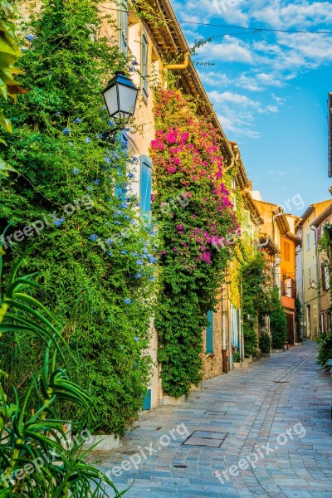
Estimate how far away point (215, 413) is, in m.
9.844
